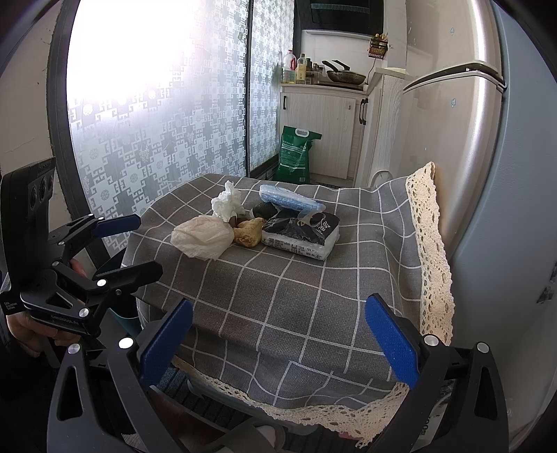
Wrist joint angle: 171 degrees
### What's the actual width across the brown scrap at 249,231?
roughly 3.2 cm

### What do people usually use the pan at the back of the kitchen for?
Frying or cooking food.

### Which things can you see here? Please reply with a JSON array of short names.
["table", "grey checked tablecloth with lace trim", "crumpled beige item", "crumpled white item", "crumpled brown item", "dark and white package", "light blue item", "green bag", "frying pan", "bottles", "white cabinet", "refrigerator", "gripper with blue tips"]

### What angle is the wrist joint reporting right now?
171 degrees

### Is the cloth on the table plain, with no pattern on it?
No, it has a pattern of light lines forming a grid.

